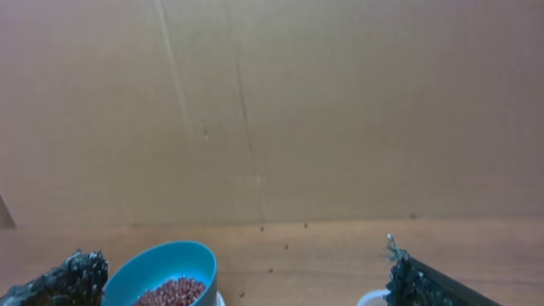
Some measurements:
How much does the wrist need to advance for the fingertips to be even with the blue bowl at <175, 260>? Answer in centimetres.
~31.2 centimetres
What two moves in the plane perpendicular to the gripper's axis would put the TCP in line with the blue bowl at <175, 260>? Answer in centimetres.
left 13.0 centimetres and down 28.6 centimetres
